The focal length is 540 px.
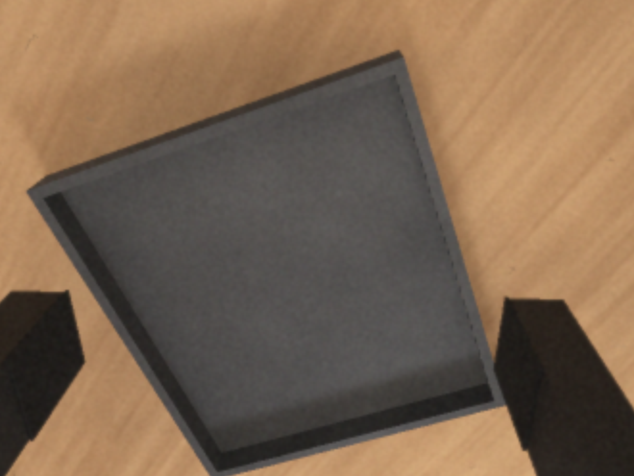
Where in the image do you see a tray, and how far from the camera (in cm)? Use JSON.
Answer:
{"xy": [285, 271], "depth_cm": 16.2}

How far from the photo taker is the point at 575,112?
0.456 feet

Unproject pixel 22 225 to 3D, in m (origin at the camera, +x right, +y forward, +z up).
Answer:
(-0.085, 0.160, 0.004)

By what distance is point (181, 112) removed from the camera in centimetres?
14.3

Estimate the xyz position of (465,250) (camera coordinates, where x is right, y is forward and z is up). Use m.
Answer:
(0.045, 0.160, -0.003)

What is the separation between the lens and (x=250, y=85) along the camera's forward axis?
139 mm

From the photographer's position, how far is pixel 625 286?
164 millimetres

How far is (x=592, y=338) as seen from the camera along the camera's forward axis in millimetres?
174

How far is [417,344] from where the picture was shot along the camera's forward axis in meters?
0.173

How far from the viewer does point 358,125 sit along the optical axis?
14.0cm

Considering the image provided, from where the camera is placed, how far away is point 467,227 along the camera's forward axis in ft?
0.512
